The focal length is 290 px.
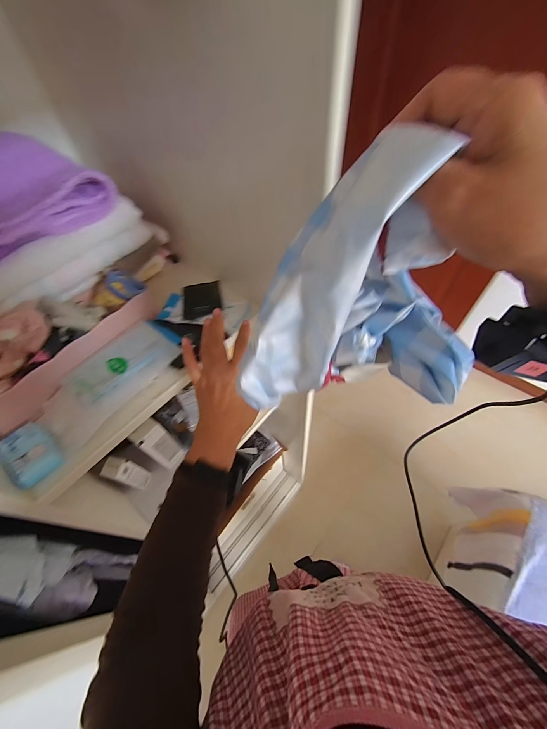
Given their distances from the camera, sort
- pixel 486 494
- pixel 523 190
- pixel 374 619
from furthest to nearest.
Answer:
pixel 486 494, pixel 374 619, pixel 523 190

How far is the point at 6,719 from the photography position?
577 mm

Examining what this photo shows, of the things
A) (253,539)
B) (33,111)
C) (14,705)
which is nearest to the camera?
(33,111)

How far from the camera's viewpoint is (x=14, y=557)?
345mm

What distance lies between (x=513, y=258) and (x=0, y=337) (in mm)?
476

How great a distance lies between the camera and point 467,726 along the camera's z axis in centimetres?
14.7

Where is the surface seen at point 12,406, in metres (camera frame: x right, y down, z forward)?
(-0.353, 0.057, 0.386)

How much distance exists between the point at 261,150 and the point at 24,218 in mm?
521

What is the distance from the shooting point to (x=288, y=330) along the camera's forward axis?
21.9 cm

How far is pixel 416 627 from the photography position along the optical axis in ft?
0.733

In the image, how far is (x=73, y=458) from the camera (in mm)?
354

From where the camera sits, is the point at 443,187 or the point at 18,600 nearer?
the point at 443,187

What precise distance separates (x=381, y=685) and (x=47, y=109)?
34.18 inches

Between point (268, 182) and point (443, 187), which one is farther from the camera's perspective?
point (268, 182)

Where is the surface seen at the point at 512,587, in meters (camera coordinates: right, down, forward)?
(0.608, 0.569, 0.728)

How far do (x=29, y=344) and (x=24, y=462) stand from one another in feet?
0.470

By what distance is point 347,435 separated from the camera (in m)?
1.380

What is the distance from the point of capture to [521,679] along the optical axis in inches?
6.86

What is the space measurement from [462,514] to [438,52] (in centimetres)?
198.1

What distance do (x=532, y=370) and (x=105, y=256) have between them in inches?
20.67

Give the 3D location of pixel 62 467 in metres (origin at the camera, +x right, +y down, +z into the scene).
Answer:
(-0.258, 0.126, 0.349)

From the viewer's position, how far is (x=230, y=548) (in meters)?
1.106
